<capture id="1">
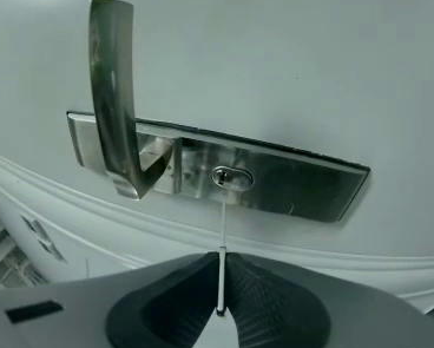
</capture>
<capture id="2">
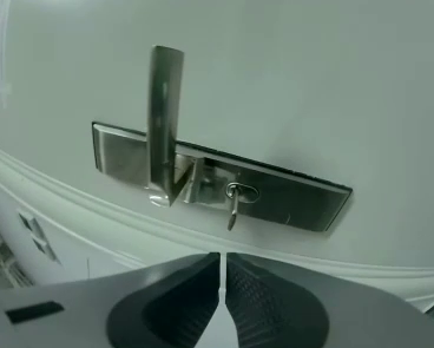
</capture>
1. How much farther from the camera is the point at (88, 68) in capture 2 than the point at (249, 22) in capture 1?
6.9 cm.
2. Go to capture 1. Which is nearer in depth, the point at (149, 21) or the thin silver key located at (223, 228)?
The point at (149, 21).
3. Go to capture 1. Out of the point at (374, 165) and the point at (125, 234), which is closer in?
The point at (374, 165).
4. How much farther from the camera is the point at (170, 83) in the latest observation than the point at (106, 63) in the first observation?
3.2 cm.
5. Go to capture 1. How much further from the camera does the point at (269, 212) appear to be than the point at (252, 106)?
5.6 cm.
